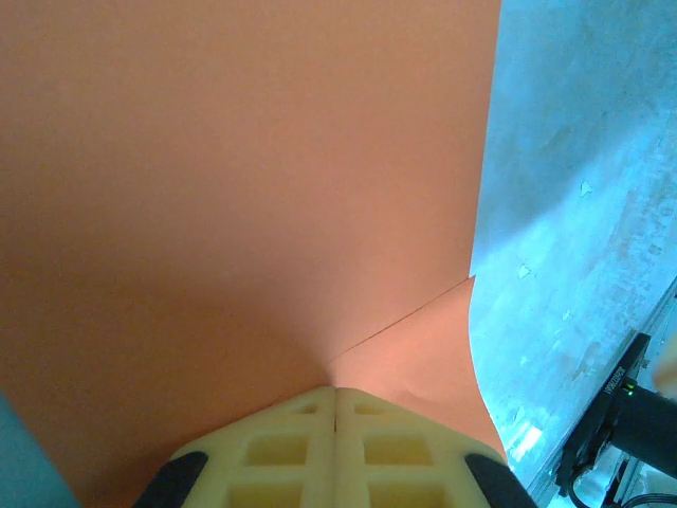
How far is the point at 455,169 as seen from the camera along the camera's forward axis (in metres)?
0.100

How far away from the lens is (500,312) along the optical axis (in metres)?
0.150

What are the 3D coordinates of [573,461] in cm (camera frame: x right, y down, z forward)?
(20.2, 17.0, 34.2)

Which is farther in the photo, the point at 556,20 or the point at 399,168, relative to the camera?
the point at 556,20

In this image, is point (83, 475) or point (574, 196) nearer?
point (83, 475)

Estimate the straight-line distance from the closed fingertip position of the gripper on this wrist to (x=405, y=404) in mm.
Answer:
33

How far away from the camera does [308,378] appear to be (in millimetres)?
87

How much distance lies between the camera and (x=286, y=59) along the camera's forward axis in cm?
6.1

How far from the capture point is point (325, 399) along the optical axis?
0.084m

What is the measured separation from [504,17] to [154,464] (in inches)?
4.55

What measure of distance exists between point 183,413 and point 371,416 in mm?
33

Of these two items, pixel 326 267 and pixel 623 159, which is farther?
pixel 623 159

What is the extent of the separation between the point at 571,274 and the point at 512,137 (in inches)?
4.40

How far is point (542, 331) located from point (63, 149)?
200 millimetres

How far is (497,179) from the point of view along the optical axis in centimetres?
11.7

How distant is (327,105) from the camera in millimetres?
68

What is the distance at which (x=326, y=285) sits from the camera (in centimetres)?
8.2

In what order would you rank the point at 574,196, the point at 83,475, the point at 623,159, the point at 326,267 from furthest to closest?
1. the point at 623,159
2. the point at 574,196
3. the point at 326,267
4. the point at 83,475

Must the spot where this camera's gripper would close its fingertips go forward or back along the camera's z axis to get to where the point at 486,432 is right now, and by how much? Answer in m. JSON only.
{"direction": "forward", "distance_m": 0.070}

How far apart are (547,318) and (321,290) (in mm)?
151

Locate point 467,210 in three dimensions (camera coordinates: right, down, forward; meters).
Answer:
(0.036, -0.013, 0.110)

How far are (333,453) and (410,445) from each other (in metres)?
0.015

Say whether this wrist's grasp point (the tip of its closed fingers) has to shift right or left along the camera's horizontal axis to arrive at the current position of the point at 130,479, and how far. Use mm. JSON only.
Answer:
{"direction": "left", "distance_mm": 32}

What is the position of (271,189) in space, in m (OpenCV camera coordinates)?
(-0.010, -0.011, 0.066)

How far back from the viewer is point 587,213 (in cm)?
18.5

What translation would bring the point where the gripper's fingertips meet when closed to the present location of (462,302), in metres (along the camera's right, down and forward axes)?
(0.038, -0.021, 0.030)

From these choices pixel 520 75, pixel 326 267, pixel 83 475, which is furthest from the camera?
pixel 520 75
